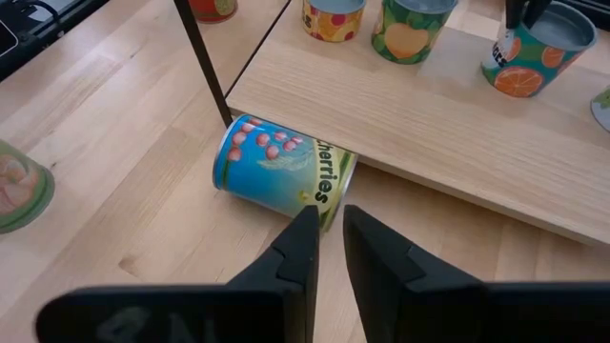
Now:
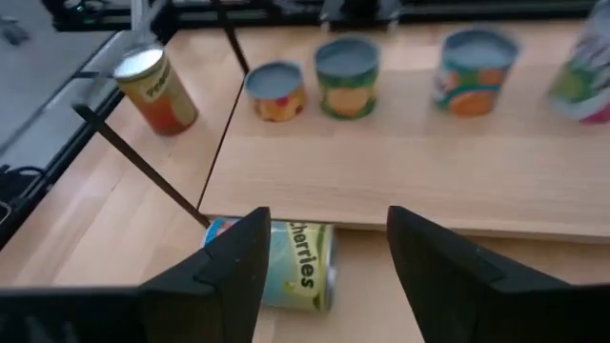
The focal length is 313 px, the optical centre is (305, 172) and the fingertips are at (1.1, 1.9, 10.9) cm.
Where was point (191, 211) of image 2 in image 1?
[218, 100]
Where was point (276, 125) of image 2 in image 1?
[322, 43]
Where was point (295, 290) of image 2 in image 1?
[307, 201]
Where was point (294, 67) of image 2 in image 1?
out of view
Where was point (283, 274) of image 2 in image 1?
[301, 184]
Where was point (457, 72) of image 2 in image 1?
[520, 44]
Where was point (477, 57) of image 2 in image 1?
[546, 34]
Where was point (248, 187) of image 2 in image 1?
[279, 94]
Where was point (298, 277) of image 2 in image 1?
[314, 190]
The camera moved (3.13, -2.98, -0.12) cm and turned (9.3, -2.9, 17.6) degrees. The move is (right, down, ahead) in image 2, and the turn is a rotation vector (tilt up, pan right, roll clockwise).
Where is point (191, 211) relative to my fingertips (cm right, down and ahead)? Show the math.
Same point in image 1: (218, 100)
Lens distortion: small
With the camera's turn undone = (218, 100) rotated by (-9.3, 2.9, -17.6) degrees = (226, 178)
Disparity in x = 226 - 191 = 35 px
Pixels from centre = 226 - 305 = -79 px
Depth = (focal length * move right - pixels from centre * move ahead) / disparity = (313 * 3.13 - (-79) * (-0.12)) / 35 = (979.69 - 9.48) / 35 = 970.21 / 35 = 27.7 cm
Right of the camera = (x - centre x) * depth / focal length = (191 - 305) * 27.7 / 313 = -10.1 cm
Down from the camera = (y - centre y) * depth / focal length = (211 - 172) * 27.7 / 313 = 3.5 cm
Offset = (right, down, depth) - fingertips = (-10.1, 3.5, 27.7) - (1.1, 1.9, 10.9) = (-11.2, 1.6, 16.8) cm
Is that point where the fingertips would close? no
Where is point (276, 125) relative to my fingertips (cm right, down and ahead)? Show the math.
Same point in image 1: (322, 43)
Lens distortion: small
With the camera's turn undone = (322, 43) rotated by (-9.3, 2.9, -17.6) degrees = (306, 97)
Disparity in x = 306 - 276 = 30 px
Pixels from centre = 306 - 305 = 1 px
Depth = (focal length * move right - pixels from centre * move ahead) / disparity = (313 * 3.13 - 1 * (-0.12)) / 30 = (979.69 - (-0.12)) / 30 = 979.81 / 30 = 32.7 cm
Right of the camera = (x - centre x) * depth / focal length = (276 - 305) * 32.7 / 313 = -3.0 cm
Down from the camera = (y - centre y) * depth / focal length = (125 - 172) * 32.7 / 313 = -4.9 cm
Offset = (right, down, depth) - fingertips = (-3.0, -4.9, 32.7) - (1.1, 1.9, 10.9) = (-4.1, -6.8, 21.8) cm
Is that point where the fingertips would close? no
